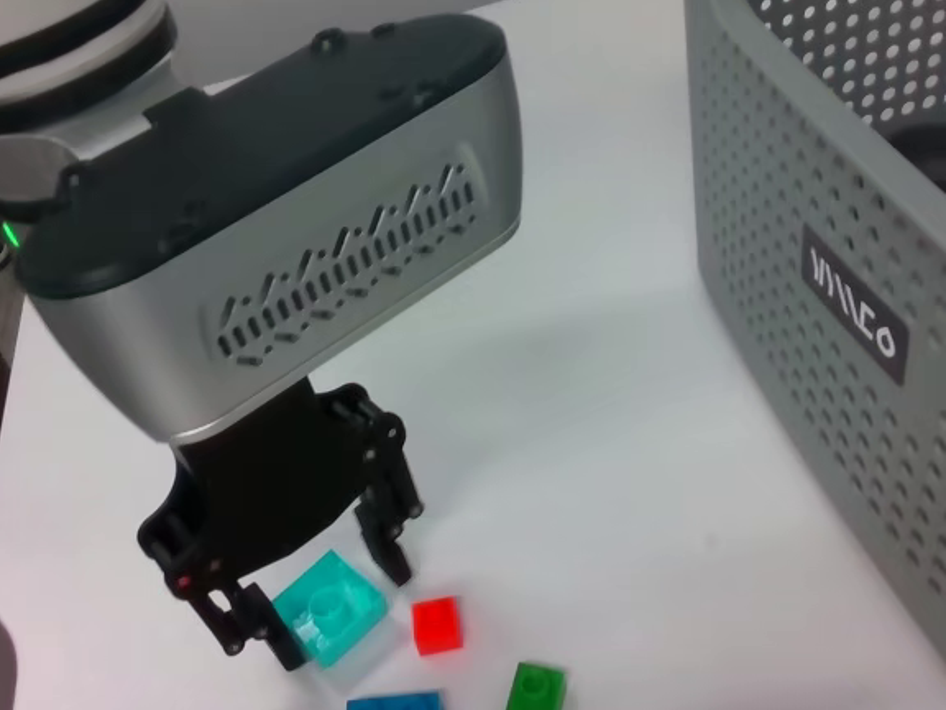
the small red block @ (437, 620) grip opening:
1.5cm
the teal block @ (330, 607) grasp width:
3.1cm
the small red block @ (437, 620) camera depth:
34.7cm
distance the small red block @ (437, 620) to the teal block @ (330, 607):
3.9cm
distance from camera to the teal block @ (330, 607):
35.7cm
